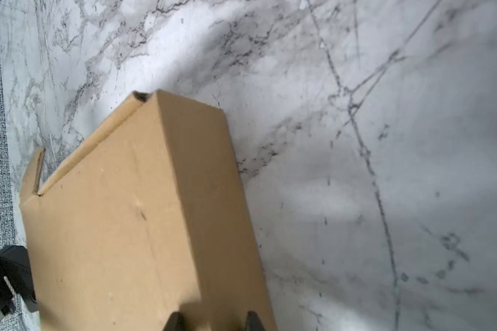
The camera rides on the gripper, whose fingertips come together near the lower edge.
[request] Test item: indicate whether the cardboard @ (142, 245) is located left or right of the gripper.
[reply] For the cardboard, it's left.
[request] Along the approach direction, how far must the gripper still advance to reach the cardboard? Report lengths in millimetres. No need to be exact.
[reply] Looks like 21 millimetres.
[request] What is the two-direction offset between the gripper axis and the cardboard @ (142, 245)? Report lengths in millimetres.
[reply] Shift 33 millimetres left and 21 millimetres up.
